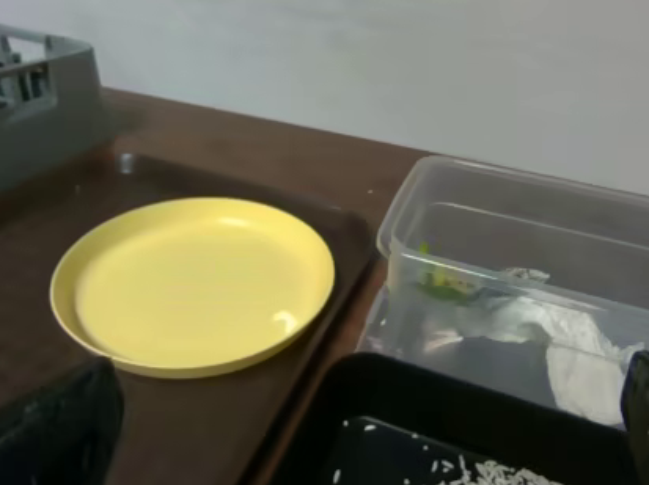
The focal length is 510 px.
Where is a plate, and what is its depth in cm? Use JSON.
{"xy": [194, 284], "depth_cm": 36.3}
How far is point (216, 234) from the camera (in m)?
0.41
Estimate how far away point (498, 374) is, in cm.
30.0
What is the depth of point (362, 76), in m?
0.60
